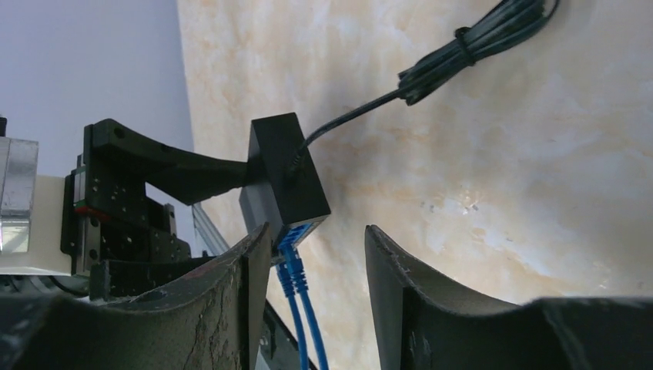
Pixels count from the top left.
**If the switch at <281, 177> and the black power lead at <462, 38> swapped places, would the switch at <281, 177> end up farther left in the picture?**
no

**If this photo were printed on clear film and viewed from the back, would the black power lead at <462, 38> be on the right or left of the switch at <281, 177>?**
left

